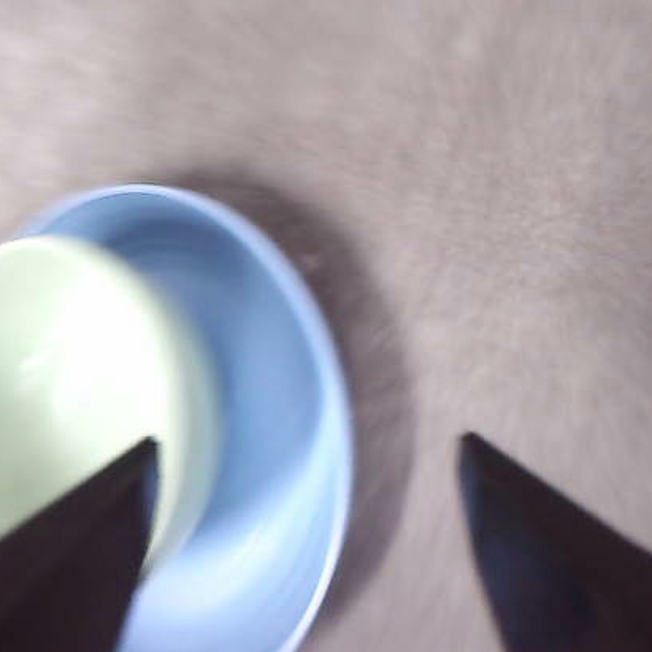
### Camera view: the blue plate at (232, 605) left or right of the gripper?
Left

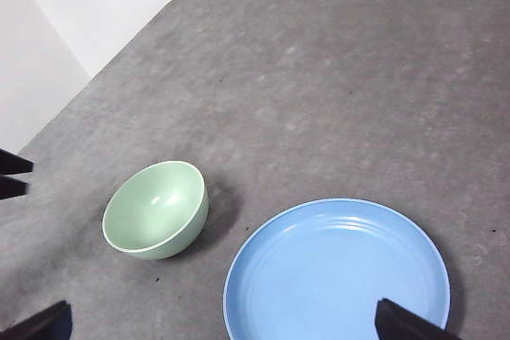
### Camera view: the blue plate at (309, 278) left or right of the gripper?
Right

